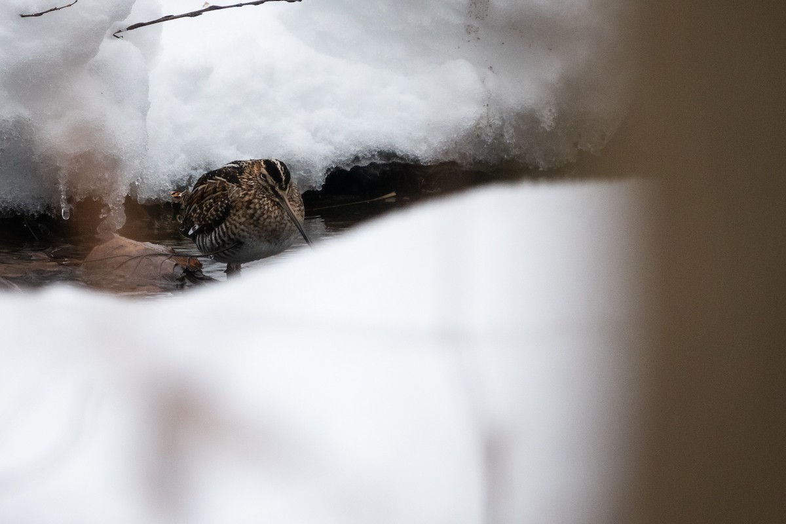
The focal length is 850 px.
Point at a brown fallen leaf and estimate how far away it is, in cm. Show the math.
Location: (143, 262)
Endpoints: (88, 255), (211, 278)
Span in pixels = sqrt((211 - 88)^2 + (278 - 255)^2) = 125 px
Actual span ≈ 11.1 cm
Depth = focal length * actual span / span in pixels = 850 * 11.1 / 125 = 75.5 cm
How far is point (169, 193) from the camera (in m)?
0.796
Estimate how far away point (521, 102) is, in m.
0.784
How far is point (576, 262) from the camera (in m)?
0.753
